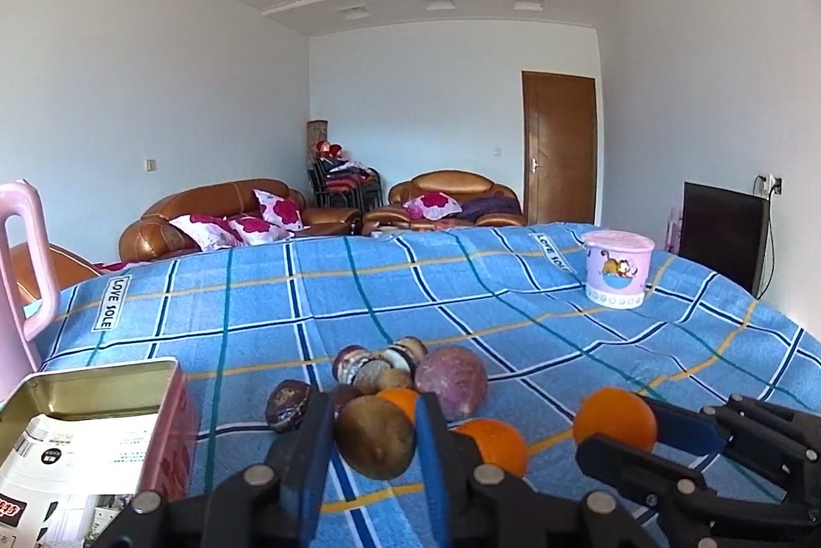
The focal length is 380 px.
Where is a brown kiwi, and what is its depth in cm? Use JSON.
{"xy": [376, 436], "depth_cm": 11.1}
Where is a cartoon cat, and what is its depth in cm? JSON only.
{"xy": [617, 269], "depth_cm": 38.9}
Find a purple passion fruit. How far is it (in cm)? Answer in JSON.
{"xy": [451, 382], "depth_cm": 22.1}
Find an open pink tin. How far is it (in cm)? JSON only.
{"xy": [78, 381], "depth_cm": 21.8}
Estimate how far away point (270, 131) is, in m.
3.619
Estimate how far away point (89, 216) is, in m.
1.886
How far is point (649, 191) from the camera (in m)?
2.746
